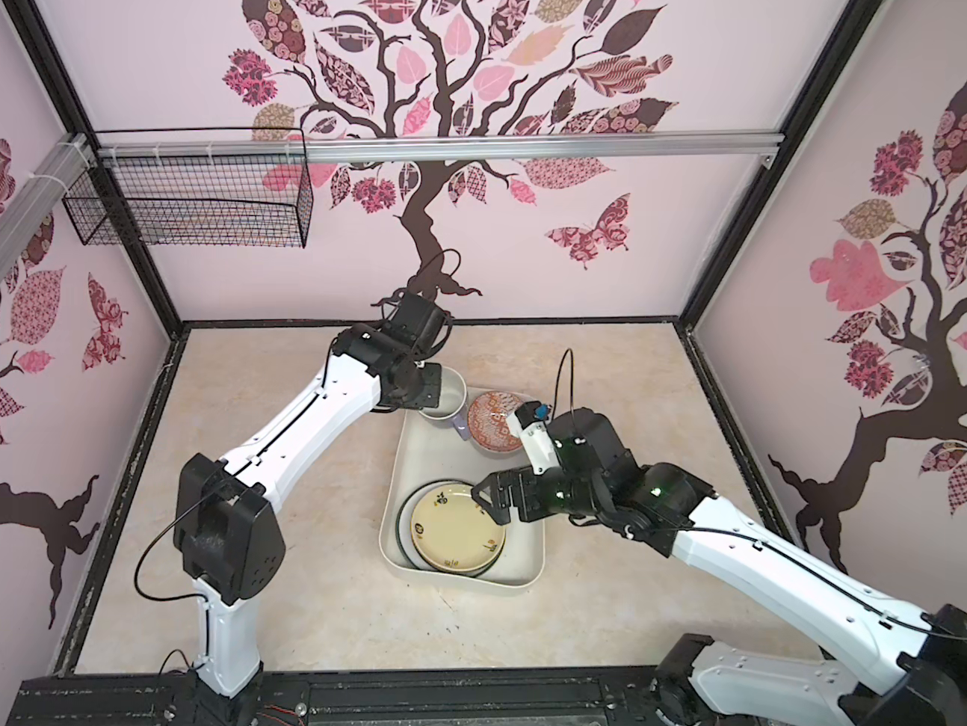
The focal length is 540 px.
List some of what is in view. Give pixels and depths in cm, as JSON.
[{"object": "white plate green emblem", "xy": [406, 511], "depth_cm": 91.7}, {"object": "black wire basket", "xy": [116, 202], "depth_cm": 98.3}, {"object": "black base mounting rail", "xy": [152, 712], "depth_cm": 75.8}]
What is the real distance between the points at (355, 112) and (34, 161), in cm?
50.1
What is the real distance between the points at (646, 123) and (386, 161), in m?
0.46
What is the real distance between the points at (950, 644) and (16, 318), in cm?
107.8
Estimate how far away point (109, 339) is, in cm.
102.0
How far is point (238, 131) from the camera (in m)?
0.92
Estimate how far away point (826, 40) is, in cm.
82.5
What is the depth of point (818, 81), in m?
0.85
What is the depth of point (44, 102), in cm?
83.7
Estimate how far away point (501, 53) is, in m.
0.84
